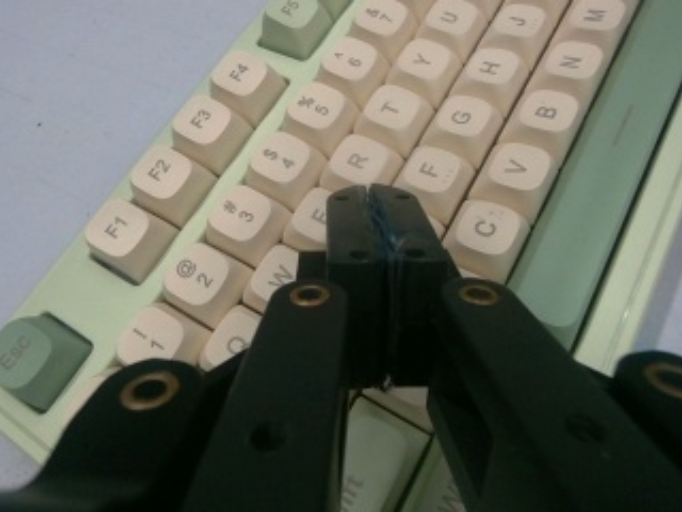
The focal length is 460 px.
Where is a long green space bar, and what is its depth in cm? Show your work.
Location: (555, 280)
Endpoints: (574, 146), (644, 176)
Span in pixels = √((644 − 574)² + (176 − 146)²) = 76 px
Physical span ≈ 1.8 cm
Depth = focal length × physical span ÷ span in pixels = 460 × 1.8 ÷ 76 = 10.9 cm
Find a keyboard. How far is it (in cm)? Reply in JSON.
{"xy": [527, 109], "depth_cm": 12.1}
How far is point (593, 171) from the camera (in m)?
0.112
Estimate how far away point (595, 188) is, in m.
0.110
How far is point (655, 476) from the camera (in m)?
0.043
